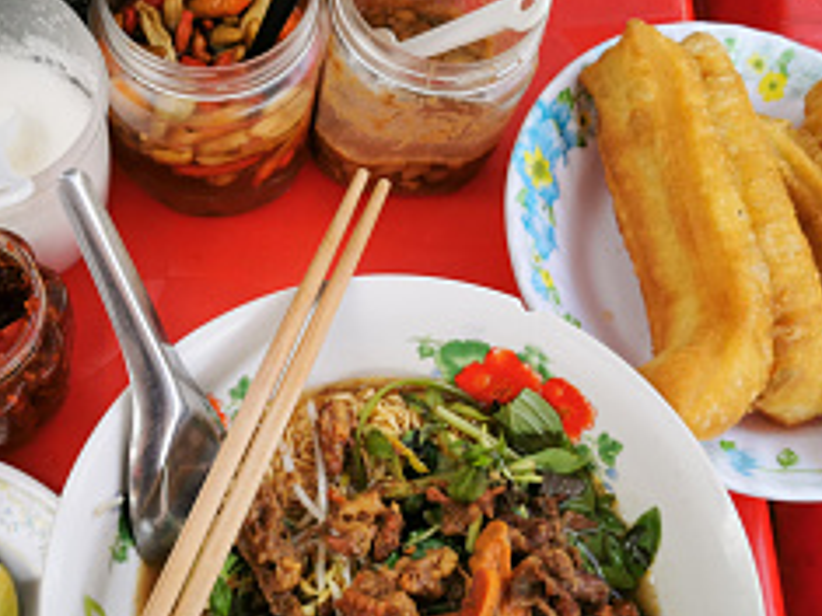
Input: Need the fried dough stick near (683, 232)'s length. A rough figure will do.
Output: about 136 millimetres
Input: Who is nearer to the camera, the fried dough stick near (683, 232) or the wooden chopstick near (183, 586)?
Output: the wooden chopstick
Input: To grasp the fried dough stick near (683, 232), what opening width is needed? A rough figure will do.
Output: about 41 millimetres
